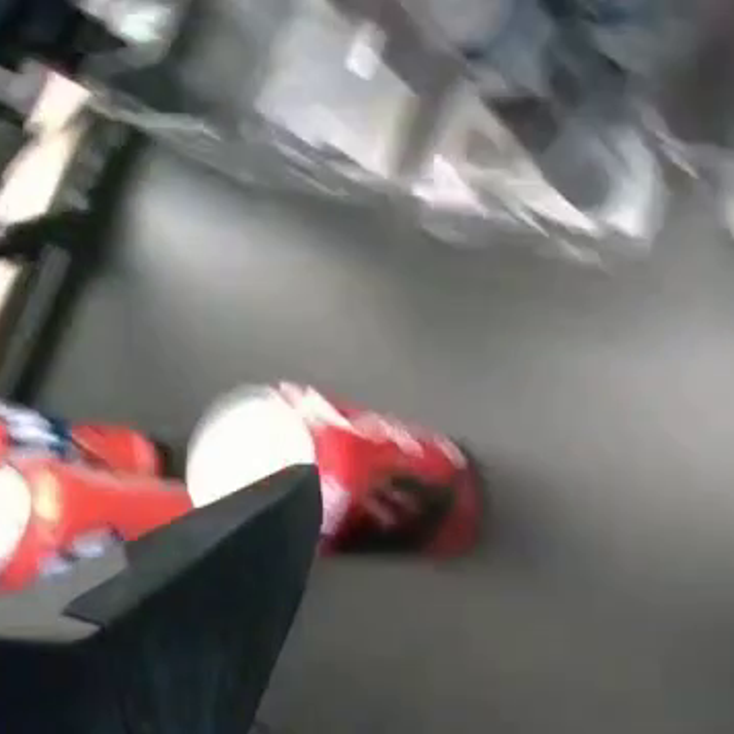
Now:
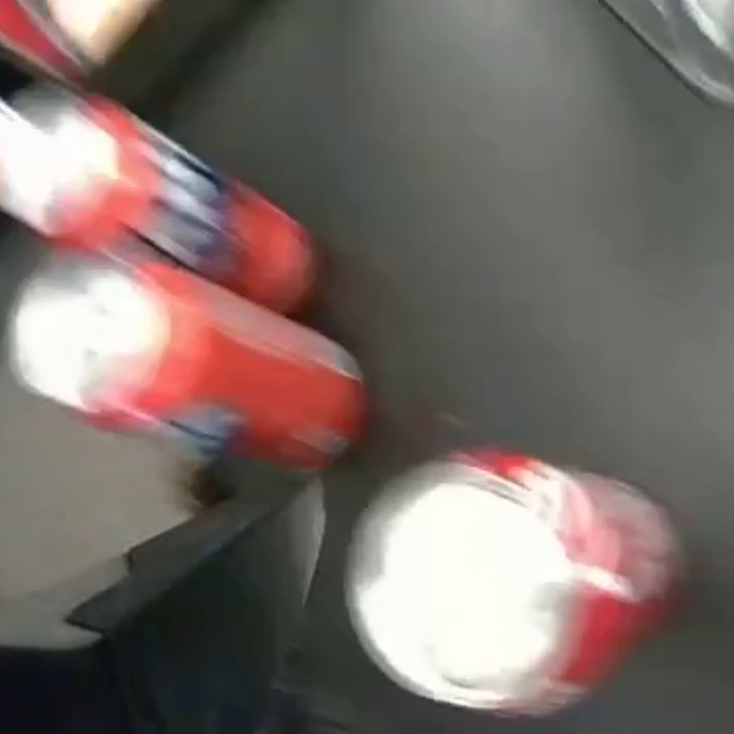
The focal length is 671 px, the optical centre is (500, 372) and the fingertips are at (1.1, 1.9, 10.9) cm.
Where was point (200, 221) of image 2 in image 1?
[48, 442]
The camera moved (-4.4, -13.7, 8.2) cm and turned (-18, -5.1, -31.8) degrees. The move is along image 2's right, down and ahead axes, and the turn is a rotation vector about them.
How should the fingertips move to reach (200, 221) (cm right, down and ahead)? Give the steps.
In image 1: (48, 442)
Lens distortion: small
Without the rotation = (48, 442) rotated by (18, 5.1, 31.8) degrees = (188, 1)
Disparity in y = 1 - 221 = -220 px
Pixels from centre = 1 - 372 = -371 px
Depth = (focal length * move down - pixels from centre * move ahead) / disparity = (671 * (-13.7) - (-371) * 8.2) / (-220) = (-9192.7 - (-3042.2)) / (-220) = -6150.5 / (-220) = 28.0 cm
Right of the camera = (x - centre x) * depth / focal length = (200 - 500) * 28.0 / 671 = -12.5 cm
Down from the camera = (y - centre y) * depth / focal length = (221 - 372) * 28.0 / 671 = -6.3 cm
From the fingertips = (right, down, depth) - fingertips = (-12.5, -6.3, 28.0) - (1.1, 1.9, 10.9) = (-13.6, -8.2, 17.1) cm
Between the fingers? no
